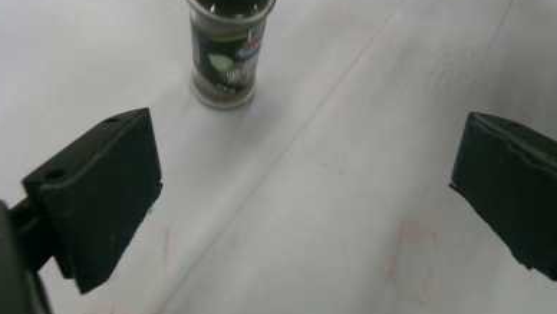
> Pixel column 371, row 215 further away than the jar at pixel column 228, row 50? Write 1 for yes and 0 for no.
1
